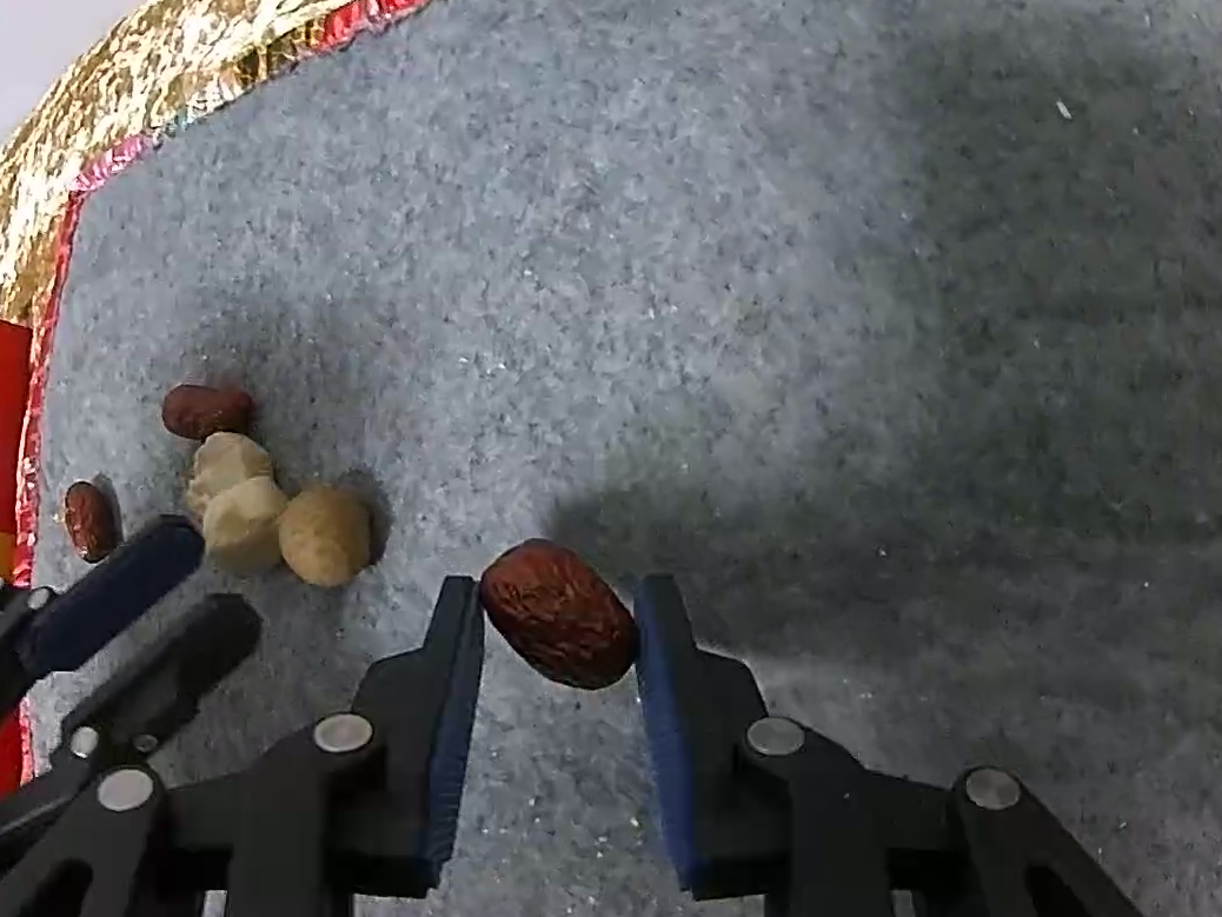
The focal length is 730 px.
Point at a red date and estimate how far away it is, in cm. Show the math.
Location: (558, 612)
Endpoints: (500, 556), (621, 677)
Size in pixels = √((621 − 500)² + (677 − 556)²) = 171 px
Actual size ≈ 2.7 cm
Depth = focal length × actual size / size in pixels = 730 × 2.7 / 171 = 11.5 cm
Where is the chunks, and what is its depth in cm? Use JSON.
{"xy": [233, 494], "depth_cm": 17.3}
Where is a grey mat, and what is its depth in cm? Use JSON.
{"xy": [797, 230], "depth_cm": 11.9}
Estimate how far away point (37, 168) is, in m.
0.332
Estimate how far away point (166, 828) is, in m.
0.062
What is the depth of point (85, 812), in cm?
5.9
